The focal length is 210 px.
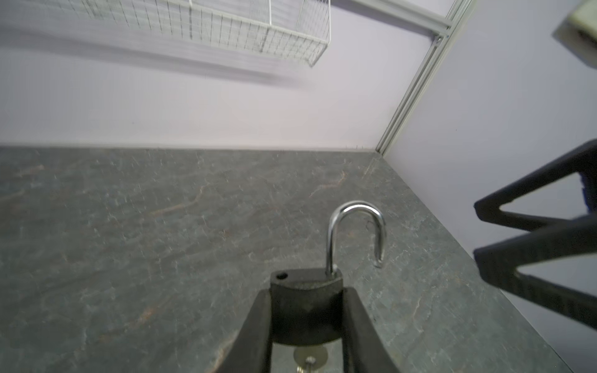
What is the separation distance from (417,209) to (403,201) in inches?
1.64

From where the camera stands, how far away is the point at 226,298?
0.323 meters

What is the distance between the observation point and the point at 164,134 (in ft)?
1.735

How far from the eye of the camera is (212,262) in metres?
0.355

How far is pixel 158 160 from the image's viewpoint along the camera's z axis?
48.1 cm

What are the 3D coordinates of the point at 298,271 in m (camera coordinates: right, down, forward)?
(-0.002, 0.038, 0.096)

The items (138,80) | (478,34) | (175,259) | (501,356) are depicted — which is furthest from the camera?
(478,34)

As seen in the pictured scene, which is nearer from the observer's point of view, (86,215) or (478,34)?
(86,215)

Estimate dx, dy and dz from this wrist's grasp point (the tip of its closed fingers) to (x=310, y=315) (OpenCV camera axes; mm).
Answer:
(4, 0, -7)

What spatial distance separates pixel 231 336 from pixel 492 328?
1.594 feet

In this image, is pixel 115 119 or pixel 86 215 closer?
pixel 86 215

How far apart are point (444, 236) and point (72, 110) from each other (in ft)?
2.992

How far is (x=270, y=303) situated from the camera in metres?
0.086

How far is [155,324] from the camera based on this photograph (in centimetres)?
28.0

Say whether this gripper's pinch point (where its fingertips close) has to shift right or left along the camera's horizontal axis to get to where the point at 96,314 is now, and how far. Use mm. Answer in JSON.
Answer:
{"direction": "left", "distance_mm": 266}

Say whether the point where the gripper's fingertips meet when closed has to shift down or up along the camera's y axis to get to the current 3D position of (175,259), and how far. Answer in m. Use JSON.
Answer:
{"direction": "down", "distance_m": 0.065}

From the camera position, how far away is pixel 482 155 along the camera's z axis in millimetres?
550

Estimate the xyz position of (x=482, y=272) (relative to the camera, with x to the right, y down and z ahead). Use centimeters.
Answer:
(8.8, 4.1, 10.2)

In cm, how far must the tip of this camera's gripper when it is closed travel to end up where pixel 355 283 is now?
34.3

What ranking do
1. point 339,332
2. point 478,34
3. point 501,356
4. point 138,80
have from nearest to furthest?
point 339,332 → point 501,356 → point 138,80 → point 478,34

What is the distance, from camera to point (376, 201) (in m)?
0.587

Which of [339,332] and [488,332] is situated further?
[488,332]

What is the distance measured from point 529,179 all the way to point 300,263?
33.0 cm

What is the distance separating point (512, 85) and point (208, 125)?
75.3 cm

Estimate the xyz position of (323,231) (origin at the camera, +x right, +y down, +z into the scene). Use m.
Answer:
(0.047, 0.098, 0.464)

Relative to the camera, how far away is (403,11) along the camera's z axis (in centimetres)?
51.2

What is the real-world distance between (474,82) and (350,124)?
342mm
